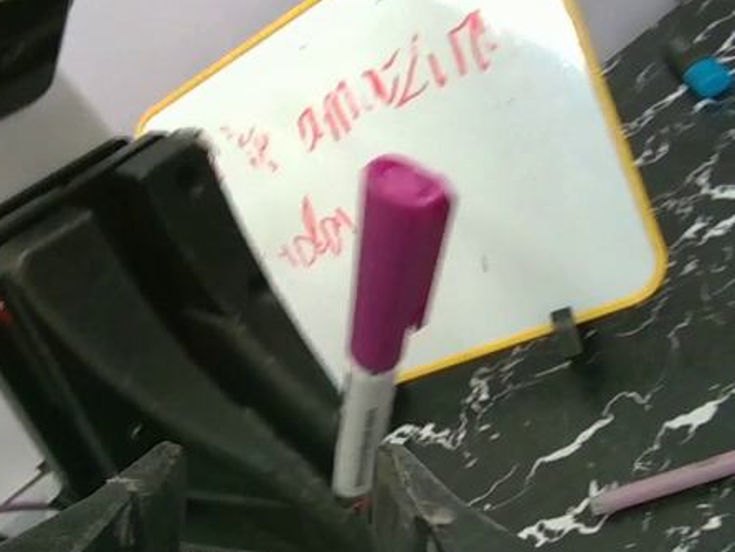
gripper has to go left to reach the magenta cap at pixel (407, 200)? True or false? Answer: false
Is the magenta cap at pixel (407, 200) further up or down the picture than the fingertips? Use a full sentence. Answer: The magenta cap at pixel (407, 200) is further up in the picture.
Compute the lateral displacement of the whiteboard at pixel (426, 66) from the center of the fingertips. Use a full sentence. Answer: The lateral shift required before the jaws line up with the whiteboard is 3.4 in to the right.
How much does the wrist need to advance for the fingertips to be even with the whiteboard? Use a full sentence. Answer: The whiteboard lies ahead of the gripper tips, along the gripper axis, by 14.6 in.
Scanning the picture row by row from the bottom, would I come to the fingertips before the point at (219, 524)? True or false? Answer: False.
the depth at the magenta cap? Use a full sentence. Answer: The photo places the magenta cap at a depth of 4.1 in.
